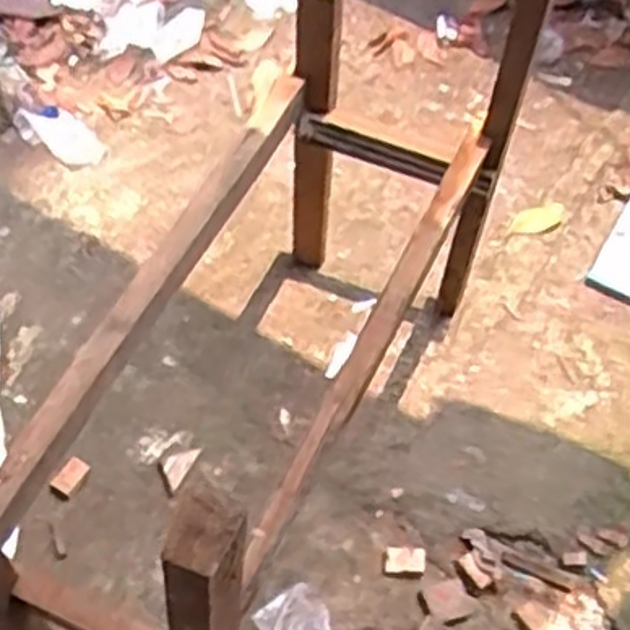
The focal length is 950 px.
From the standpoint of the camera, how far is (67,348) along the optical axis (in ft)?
5.67

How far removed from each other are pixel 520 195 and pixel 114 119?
2.778 ft

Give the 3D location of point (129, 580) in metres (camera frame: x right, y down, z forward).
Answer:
(-0.292, 0.417, 1.449)

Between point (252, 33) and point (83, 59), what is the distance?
37.5 centimetres

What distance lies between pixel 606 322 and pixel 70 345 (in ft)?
3.21

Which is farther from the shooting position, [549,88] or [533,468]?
[549,88]

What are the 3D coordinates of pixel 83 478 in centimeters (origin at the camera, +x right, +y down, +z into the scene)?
(-37.3, 26.3, 149.8)

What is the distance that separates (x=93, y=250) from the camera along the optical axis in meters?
1.81

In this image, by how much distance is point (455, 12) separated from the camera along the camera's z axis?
7.415 feet

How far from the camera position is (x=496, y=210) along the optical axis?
194.2cm

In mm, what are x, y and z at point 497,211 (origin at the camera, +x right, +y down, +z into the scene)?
(355, -197, 1941)

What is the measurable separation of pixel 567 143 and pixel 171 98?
827mm

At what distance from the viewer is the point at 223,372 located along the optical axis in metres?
1.68

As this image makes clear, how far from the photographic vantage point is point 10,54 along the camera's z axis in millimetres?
2088

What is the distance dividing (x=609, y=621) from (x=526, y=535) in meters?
0.18

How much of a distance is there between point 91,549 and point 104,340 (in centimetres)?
45.7

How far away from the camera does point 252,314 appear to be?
1.76m

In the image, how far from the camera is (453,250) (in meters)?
1.71

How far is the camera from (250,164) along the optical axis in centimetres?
137.7
